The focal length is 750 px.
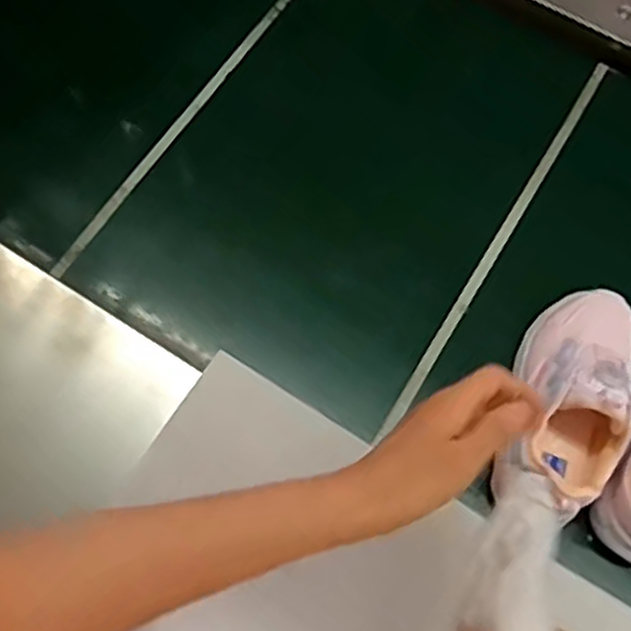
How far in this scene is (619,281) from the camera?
0.68 meters

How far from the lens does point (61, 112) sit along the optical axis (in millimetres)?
955

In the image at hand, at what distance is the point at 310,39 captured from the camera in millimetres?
757

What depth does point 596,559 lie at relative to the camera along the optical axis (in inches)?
23.84

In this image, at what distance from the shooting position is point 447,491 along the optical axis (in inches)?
16.44

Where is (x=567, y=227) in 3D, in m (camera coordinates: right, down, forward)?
(0.231, -0.083, 0.698)

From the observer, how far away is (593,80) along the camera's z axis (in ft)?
2.45

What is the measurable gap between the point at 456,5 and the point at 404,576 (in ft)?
1.87

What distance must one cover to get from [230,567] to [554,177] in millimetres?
496

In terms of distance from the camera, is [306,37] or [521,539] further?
[306,37]

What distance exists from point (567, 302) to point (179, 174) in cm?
36.8

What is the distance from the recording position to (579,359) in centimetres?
57.8

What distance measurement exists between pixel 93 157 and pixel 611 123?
64.3 cm

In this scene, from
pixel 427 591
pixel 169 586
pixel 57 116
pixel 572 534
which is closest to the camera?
pixel 169 586

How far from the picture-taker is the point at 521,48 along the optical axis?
2.503 feet

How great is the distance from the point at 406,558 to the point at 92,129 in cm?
71.1

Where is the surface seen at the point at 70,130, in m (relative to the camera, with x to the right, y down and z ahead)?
(-0.324, -0.245, 0.966)

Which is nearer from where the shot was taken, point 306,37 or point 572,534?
point 572,534

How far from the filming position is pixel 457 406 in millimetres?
438

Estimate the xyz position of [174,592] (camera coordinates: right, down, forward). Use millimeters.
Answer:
(-71, 138, 379)

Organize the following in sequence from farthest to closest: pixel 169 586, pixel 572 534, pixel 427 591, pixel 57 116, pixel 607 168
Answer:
pixel 57 116 → pixel 607 168 → pixel 572 534 → pixel 427 591 → pixel 169 586

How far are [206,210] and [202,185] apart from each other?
0.085ft
